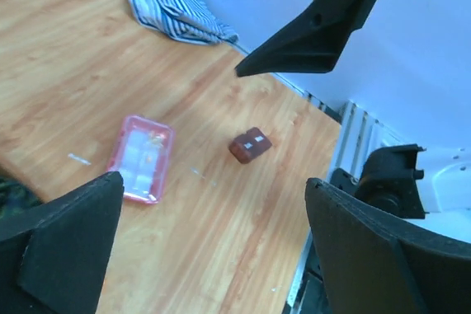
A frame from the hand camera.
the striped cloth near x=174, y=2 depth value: 22.2 inches
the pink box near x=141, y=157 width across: 2.6 inches
